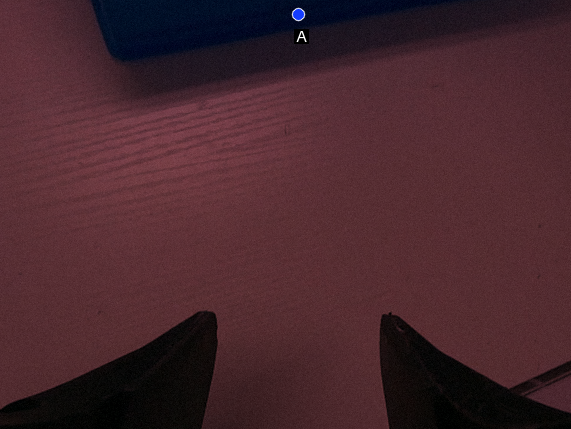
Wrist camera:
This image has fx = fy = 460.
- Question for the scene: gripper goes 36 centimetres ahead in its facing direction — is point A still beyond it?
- No.
